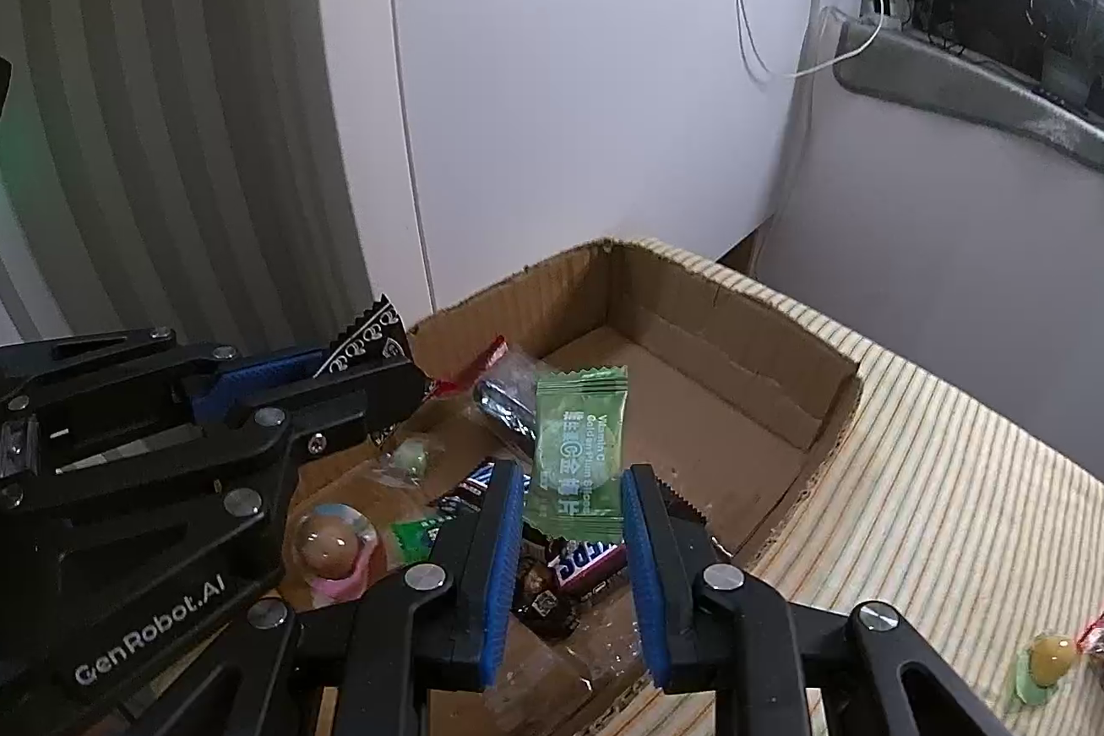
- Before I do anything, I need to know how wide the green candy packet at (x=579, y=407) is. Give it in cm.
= 2.0
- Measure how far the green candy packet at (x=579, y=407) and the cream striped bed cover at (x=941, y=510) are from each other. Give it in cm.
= 22.6
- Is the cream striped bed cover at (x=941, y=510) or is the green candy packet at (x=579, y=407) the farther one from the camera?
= cream striped bed cover
